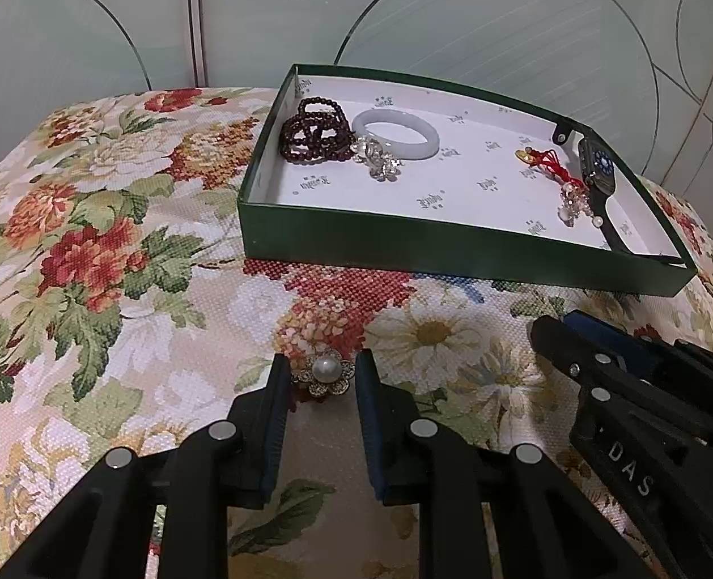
[request] At what distance from the camera does the green tray @ x=461, y=251 appear?
A) 6.2 inches
B) 9.7 inches
C) 3.9 inches
D) 2.5 inches
[reply] A
[request] At what distance from the camera does the floral cloth @ x=93, y=248 appear?
A) 6.0 inches
B) 2.8 inches
C) 1.3 inches
D) 12.8 inches
[reply] A
[request] At what distance from the camera does the spot at x=182, y=229 appear?
A) 6.6 inches
B) 4.0 inches
[reply] A
[request] At what distance from the camera does the pearl flower brooch @ x=326, y=373 appear?
A) 5.0 inches
B) 20.5 inches
C) 10.2 inches
[reply] A
[request] At what distance from the camera does the spot at x=252, y=205 appear?
A) 5.3 inches
B) 3.0 inches
[reply] A
[request] At what distance from the camera does the spot at x=366, y=525 appear?
A) 7.3 inches
B) 13.6 inches
C) 4.0 inches
[reply] C
[request] What is the Euclidean distance between the green tray @ x=461, y=251 and the pearl flower brooch @ x=326, y=373?
A) 5.9 inches
B) 3.3 inches
C) 10.8 inches
[reply] B
